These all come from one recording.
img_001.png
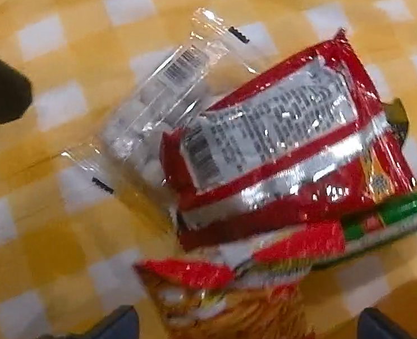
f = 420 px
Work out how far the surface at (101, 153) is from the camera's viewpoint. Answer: 226 mm
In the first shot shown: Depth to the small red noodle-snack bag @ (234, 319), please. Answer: 151 mm
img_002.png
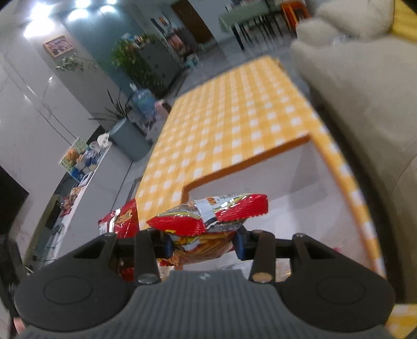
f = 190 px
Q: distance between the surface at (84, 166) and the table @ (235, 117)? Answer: 1537 mm
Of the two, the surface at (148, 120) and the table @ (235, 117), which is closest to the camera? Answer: the table @ (235, 117)
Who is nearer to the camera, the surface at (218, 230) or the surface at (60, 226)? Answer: the surface at (218, 230)
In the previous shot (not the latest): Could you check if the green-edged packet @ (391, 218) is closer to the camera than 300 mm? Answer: yes
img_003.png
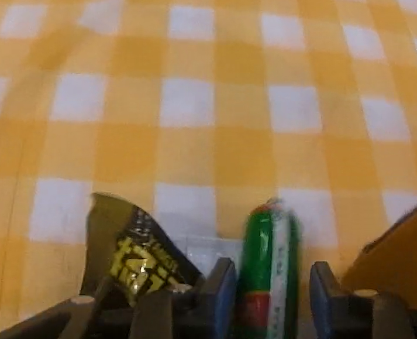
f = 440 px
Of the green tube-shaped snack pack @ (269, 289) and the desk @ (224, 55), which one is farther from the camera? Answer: the desk
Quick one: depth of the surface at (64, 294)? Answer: 163 mm
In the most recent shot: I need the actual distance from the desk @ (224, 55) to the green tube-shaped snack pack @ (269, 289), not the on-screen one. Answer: 145 mm
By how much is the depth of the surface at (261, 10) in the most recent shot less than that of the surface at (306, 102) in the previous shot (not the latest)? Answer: 195 mm
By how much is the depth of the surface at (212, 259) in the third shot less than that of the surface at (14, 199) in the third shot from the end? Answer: 38 mm
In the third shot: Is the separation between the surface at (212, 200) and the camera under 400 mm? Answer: yes
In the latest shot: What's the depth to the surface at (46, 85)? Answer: 212 mm
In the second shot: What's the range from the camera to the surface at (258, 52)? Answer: 2266 mm
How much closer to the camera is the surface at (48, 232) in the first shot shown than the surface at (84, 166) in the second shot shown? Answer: 1326 mm
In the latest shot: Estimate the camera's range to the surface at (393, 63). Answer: 251 mm
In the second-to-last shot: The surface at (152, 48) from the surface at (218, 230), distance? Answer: 3703 mm
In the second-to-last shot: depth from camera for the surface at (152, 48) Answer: 2858 mm
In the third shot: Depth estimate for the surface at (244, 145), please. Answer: 207 mm
